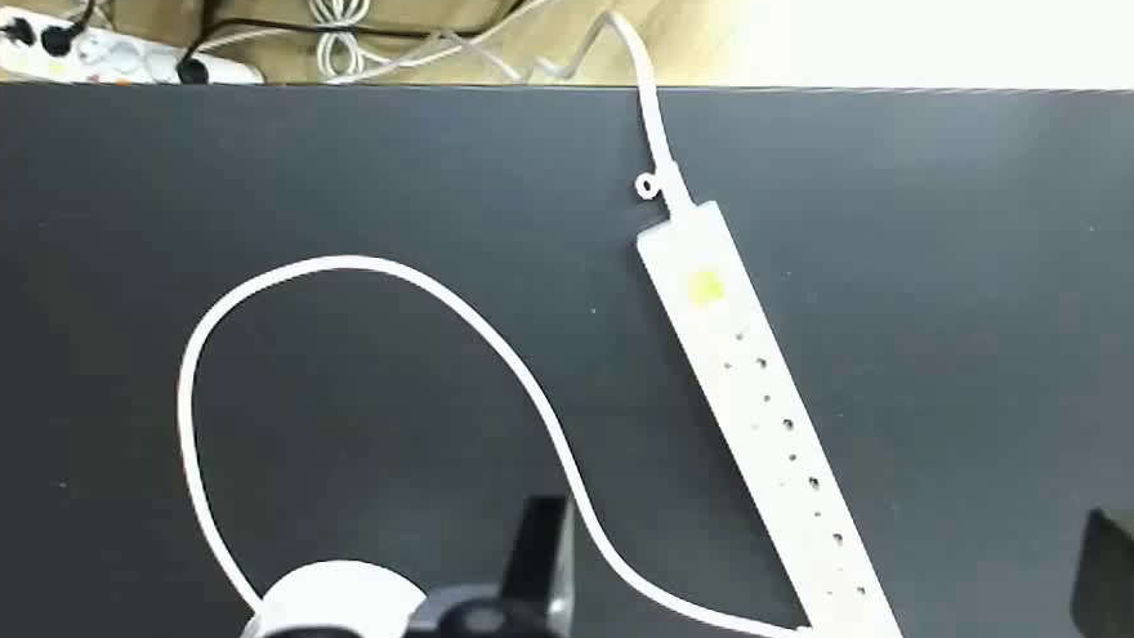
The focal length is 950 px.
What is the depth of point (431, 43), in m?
1.243
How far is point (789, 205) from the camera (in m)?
0.556
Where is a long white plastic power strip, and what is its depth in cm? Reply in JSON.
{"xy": [690, 254], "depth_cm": 53.3}
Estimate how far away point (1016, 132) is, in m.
0.544
